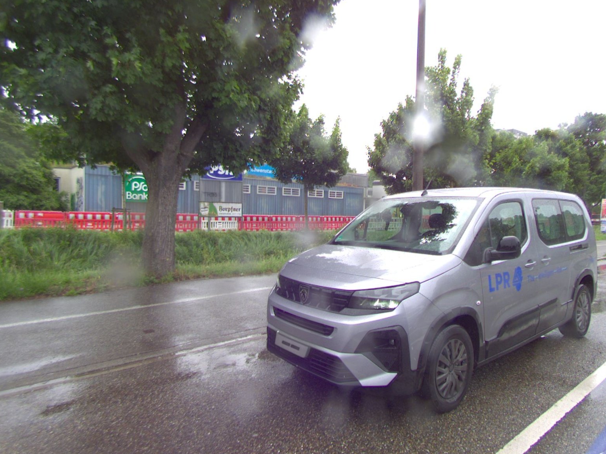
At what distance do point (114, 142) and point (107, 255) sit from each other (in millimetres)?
7014

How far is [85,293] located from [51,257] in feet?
21.8

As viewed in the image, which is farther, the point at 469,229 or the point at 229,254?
the point at 229,254

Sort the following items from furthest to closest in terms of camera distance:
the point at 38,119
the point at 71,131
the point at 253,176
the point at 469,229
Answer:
1. the point at 253,176
2. the point at 38,119
3. the point at 71,131
4. the point at 469,229

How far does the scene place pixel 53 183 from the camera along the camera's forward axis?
105 feet

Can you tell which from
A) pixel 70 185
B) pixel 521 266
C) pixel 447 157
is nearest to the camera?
pixel 521 266

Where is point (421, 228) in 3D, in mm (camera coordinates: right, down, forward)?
(1601, 14, 5168)

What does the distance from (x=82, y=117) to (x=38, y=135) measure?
226 centimetres

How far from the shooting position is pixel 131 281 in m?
7.42

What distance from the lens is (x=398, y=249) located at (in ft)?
10.9

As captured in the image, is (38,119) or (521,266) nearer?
(521,266)

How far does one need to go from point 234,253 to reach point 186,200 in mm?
18561

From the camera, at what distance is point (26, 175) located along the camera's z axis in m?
27.0

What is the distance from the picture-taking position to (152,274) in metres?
7.85

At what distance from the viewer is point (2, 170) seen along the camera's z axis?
26.5 m

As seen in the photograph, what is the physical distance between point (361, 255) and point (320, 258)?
0.40 metres

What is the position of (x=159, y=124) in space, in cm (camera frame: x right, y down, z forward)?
(-257, -177, 708)

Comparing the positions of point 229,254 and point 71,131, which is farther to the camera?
point 229,254

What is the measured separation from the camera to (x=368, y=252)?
11.1 feet

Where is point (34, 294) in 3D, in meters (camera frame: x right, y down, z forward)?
(-4.40, 1.06, 6.59)

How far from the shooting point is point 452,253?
3.12m

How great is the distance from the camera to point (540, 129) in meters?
37.8

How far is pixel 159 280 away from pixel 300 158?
1228cm
